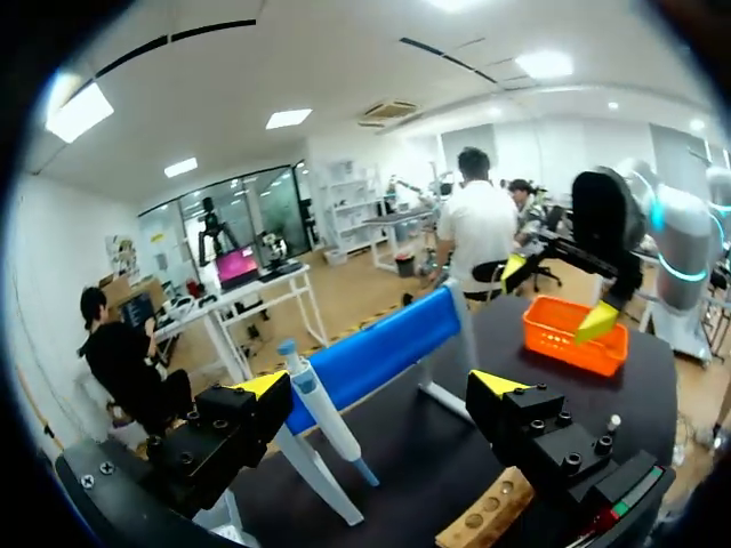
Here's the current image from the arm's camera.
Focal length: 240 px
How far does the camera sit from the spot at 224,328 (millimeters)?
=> About 1386 millimeters.
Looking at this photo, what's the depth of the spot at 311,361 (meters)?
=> I'd say 0.230 meters.
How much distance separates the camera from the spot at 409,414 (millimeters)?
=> 434 millimeters or so.
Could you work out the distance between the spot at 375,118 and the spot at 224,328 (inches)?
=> Looks like 166.2 inches.
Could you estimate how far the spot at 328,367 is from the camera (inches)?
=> I'd estimate 9.3 inches.
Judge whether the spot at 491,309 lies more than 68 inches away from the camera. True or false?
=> False.
